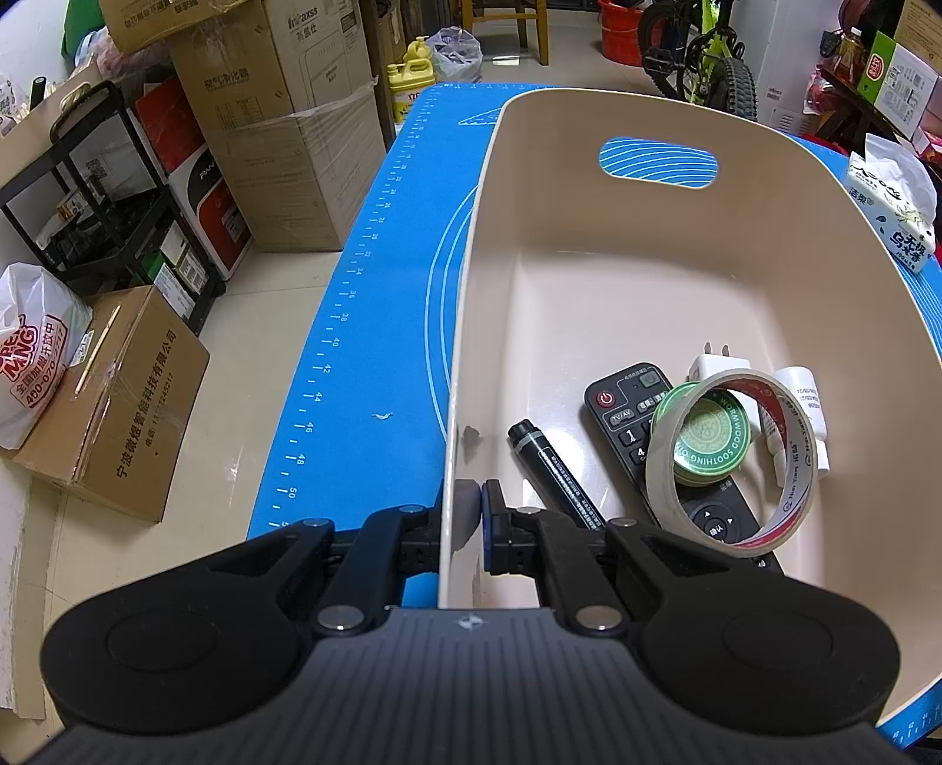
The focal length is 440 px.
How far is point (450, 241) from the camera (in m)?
0.310
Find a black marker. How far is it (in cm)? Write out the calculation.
Location: (557, 487)
Edges: (537, 491), (568, 469)
Apparent size = sqrt((568 - 537)**2 + (491 - 469)**2) = 38 px
Actual size ~ 1.9 cm
Distance from the camera = focal length * actual size / apparent size = 440 * 1.9 / 38 = 22.0 cm
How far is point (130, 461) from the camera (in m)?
0.587
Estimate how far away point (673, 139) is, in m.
0.218
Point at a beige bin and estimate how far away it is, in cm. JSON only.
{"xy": [590, 275], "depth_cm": 28.4}
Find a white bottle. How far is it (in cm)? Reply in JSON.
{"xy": [796, 378], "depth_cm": 19.4}
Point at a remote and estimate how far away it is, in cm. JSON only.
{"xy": [623, 402], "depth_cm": 21.6}
